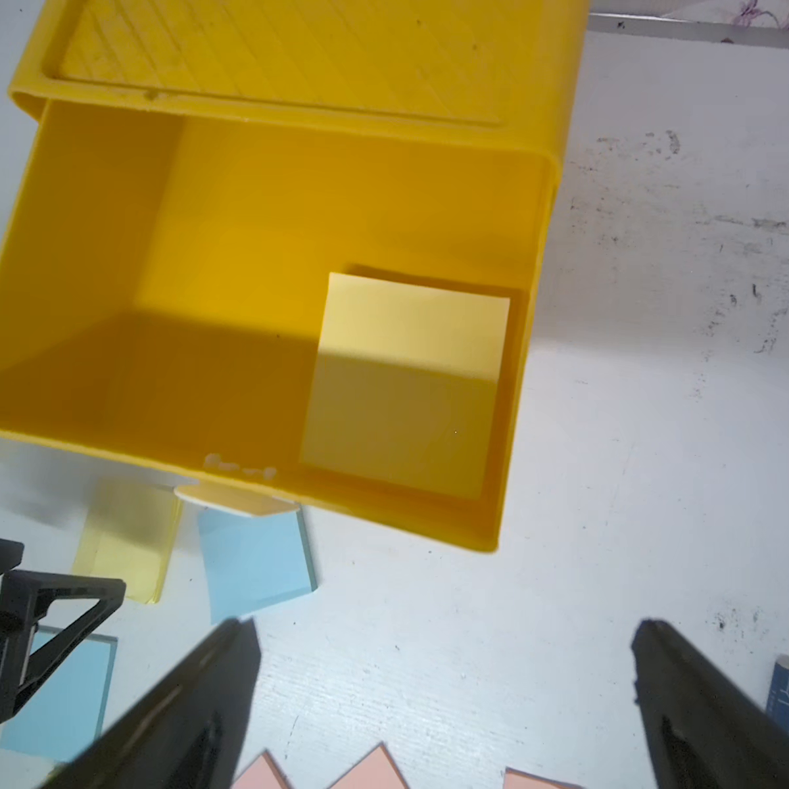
- To push the blue note at (256, 557) away from the gripper, which side of it should your hand go on, right or left, as seen from the camera?
- right
- A curtain drawn sideways across the camera's view hides the yellow sticky note at (410, 352) sooner than the blue note at (256, 557). Was it drawn from the right or left?
- right
- Sorting by position in the frame with the highest in the image listed first, which of the blue note at (256, 557) or the yellow sticky note at (410, 352) comes first?
- the yellow sticky note
